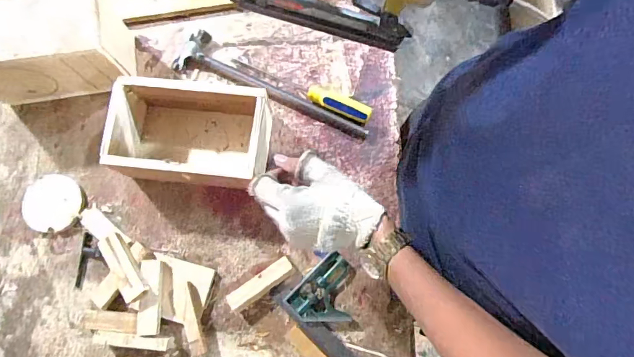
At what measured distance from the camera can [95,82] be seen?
583mm

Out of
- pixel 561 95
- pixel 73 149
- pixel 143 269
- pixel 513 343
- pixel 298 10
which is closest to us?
pixel 561 95

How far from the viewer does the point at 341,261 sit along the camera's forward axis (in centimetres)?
56.8

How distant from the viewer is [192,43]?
0.62m

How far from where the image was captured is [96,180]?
590 millimetres

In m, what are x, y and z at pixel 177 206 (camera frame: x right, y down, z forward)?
(-0.197, 0.039, 0.583)

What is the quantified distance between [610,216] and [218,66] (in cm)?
52.6

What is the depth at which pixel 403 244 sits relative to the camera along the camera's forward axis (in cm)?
40.3

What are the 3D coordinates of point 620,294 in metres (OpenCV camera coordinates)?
(0.159, 0.061, 0.216)

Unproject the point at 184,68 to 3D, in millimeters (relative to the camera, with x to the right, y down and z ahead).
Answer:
(-198, -164, 618)

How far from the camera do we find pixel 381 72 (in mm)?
625

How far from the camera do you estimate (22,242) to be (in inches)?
22.27

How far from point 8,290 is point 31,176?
0.15m

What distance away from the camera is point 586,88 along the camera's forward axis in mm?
249

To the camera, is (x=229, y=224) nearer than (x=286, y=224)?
No

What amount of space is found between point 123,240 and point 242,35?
13.62 inches

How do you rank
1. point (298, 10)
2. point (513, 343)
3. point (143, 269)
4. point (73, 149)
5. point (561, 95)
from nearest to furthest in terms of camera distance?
point (561, 95) < point (513, 343) < point (298, 10) < point (143, 269) < point (73, 149)

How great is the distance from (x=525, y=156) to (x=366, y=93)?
1.173ft

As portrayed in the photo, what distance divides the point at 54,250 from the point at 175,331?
0.662ft

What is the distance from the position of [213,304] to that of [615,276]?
0.46 metres

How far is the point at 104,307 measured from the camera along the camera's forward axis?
0.54 meters

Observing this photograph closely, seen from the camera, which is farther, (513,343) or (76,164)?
(76,164)
